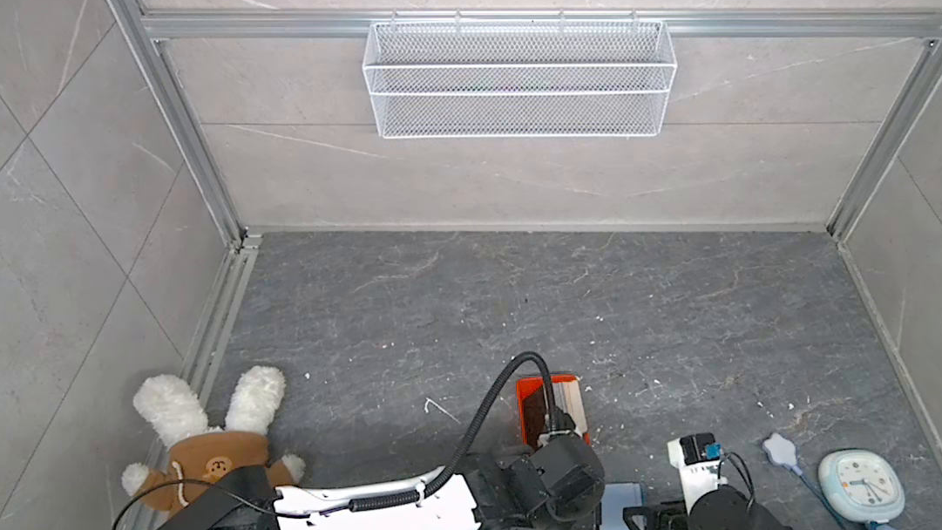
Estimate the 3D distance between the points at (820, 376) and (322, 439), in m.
0.793
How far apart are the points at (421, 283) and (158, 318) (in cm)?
42.8
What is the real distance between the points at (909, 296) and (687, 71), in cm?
55.1
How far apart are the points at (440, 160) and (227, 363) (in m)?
0.503
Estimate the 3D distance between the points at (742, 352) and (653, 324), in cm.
15.1
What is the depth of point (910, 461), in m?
0.939
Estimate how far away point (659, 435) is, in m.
0.962
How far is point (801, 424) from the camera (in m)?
0.976
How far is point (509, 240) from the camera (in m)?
1.223
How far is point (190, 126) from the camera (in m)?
1.057
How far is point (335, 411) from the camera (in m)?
0.986
